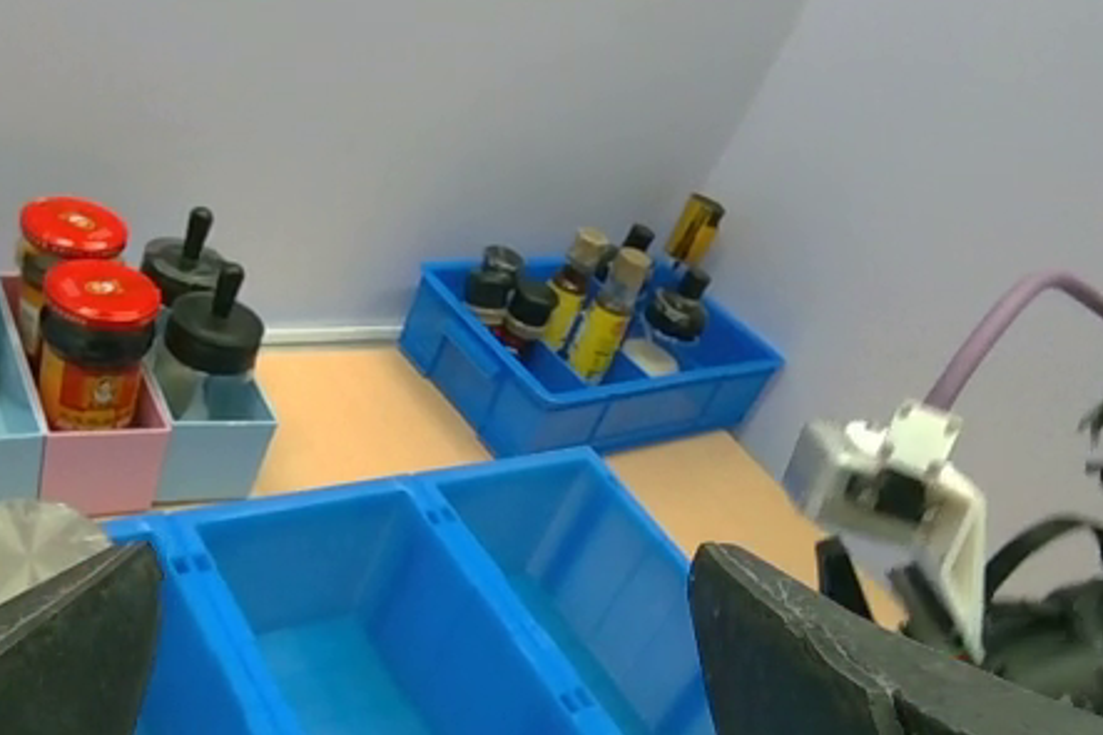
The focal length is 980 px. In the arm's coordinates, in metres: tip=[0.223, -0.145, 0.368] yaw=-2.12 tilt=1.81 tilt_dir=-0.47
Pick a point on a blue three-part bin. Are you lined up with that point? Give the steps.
Blue three-part bin: pixel (424, 716)
Going straight down, the gripper lands: below the image
Error right in the image: about 0.106 m
Error up in the image: about 0.258 m
Image right, in the arm's axes = (cos(yaw), sin(yaw)) = (cos(-2.12), sin(-2.12)) = (-0.522, -0.853)
Image up, in the arm's axes = (-sin(yaw), cos(yaw)) = (0.853, -0.522)
Move = error right * image right + error up * image up = 0.106 * (-0.522, -0.853) + 0.258 * (0.853, -0.522) = (0.165, -0.225) m
Target = tip + move = (0.223, -0.145) + (0.165, -0.225) = (0.388, -0.370) m
Distance to move = sqrt(0.165^2 + (-0.225)^2) = 0.279 m
Lined up (within 0.02 m)? 0.279 >= 0.02, so no
